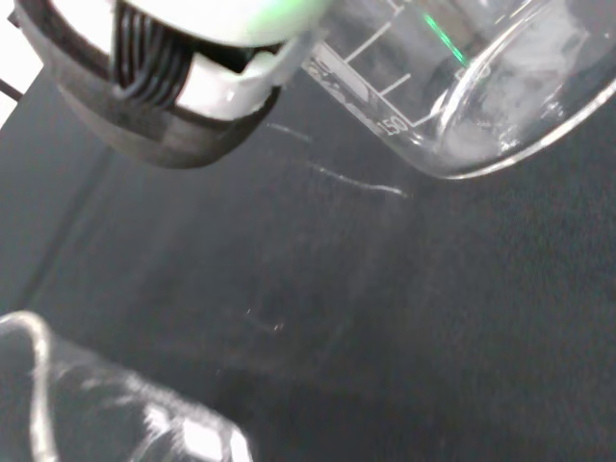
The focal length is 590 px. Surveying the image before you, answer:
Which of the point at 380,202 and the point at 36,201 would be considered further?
the point at 36,201

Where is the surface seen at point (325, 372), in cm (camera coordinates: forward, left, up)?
(23.4, -0.6, -5.6)

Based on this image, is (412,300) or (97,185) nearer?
(412,300)

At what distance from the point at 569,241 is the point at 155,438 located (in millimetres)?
190

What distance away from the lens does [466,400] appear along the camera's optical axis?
0.198 m

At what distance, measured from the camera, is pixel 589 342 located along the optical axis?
0.188m

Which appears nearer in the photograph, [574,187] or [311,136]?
[574,187]

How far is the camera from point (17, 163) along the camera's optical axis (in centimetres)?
52.0

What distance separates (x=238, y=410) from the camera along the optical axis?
24.6 cm

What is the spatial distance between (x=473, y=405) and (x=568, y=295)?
0.049m

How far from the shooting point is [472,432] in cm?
19.2

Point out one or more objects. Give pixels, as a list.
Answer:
- held beaker (462, 87)

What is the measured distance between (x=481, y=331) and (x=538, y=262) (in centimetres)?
3.2

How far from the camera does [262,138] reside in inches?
13.59

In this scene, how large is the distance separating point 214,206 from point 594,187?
197 mm

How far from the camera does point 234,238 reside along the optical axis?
1.015 ft

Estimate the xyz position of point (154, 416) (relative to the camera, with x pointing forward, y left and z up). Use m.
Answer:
(0.270, 0.071, -0.084)

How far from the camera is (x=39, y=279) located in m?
0.391
